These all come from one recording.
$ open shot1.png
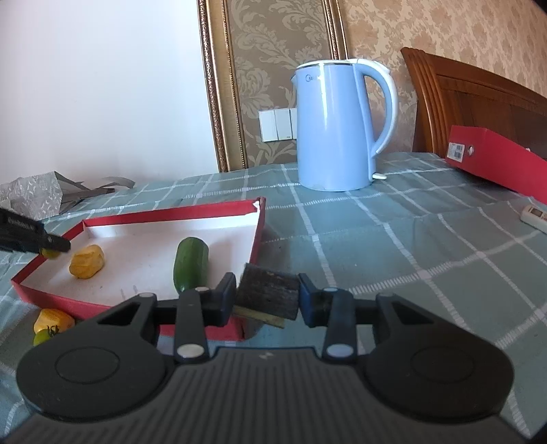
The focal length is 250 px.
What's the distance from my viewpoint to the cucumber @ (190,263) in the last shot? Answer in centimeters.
21.9 centimeters.
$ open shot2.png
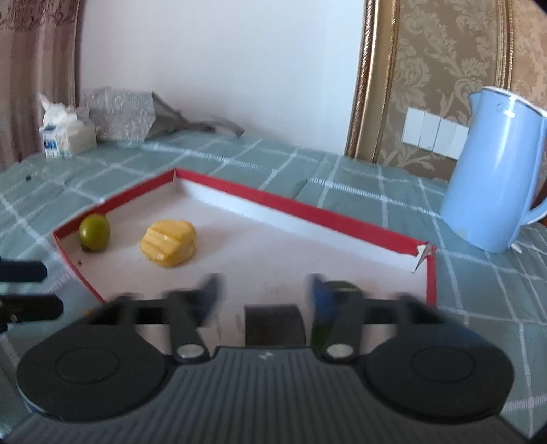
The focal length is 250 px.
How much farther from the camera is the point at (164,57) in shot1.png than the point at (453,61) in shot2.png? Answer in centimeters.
26.2 centimeters.
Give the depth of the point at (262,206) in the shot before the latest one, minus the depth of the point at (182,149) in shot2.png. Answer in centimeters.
-17.9 centimeters.
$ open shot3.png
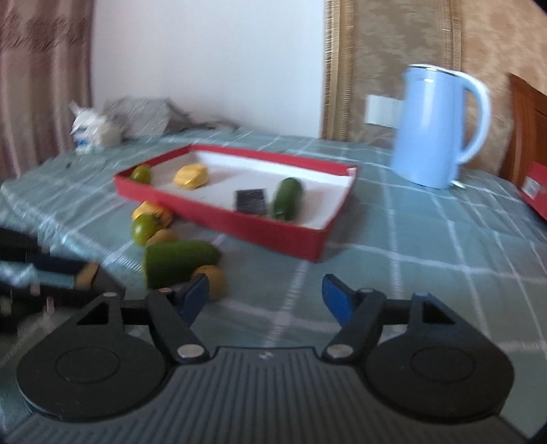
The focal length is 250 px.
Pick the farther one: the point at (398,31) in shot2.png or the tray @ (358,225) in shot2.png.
The point at (398,31) in shot2.png.
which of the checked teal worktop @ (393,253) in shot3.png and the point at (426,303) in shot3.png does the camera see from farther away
The checked teal worktop @ (393,253) in shot3.png.
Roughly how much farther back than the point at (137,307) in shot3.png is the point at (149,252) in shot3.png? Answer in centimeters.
10.5 centimeters.
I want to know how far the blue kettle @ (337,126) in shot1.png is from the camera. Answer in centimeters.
39.9 centimeters.
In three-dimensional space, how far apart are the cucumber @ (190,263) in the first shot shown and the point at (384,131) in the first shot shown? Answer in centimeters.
36.4 centimeters.
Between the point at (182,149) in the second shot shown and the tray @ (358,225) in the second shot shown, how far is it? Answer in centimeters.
38.8 centimeters.
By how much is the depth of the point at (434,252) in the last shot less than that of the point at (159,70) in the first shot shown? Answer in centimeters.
42.9 centimeters.
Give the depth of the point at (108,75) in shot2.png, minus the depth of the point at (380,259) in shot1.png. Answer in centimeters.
57.5 centimeters.
